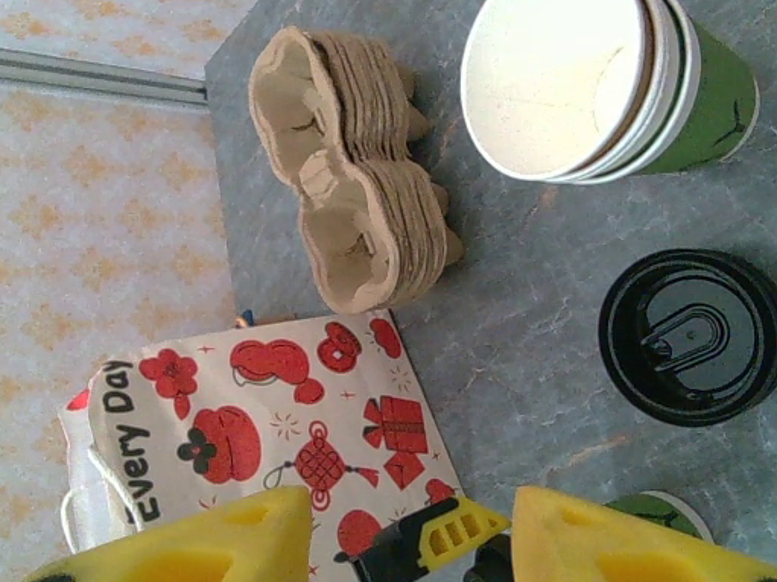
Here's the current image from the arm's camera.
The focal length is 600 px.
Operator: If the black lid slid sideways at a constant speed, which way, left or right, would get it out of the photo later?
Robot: Left
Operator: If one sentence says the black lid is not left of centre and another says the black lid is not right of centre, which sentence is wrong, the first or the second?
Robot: The second
